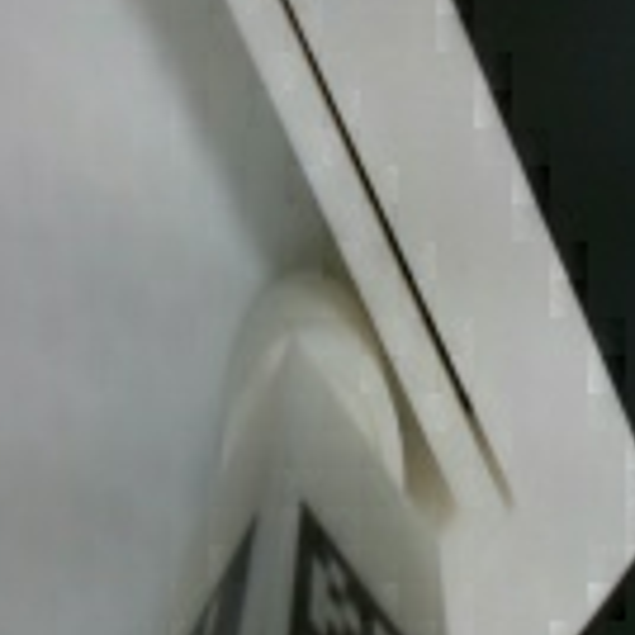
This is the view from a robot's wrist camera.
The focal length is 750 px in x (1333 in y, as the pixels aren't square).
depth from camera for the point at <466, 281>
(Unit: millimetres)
131
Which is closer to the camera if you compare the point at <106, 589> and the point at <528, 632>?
point at <528, 632>
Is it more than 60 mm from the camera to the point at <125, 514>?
yes
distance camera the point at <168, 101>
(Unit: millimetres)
148
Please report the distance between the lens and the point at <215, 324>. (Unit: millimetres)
156
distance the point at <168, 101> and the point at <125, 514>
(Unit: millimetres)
51
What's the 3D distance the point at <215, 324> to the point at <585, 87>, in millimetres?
80
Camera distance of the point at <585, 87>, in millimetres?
154
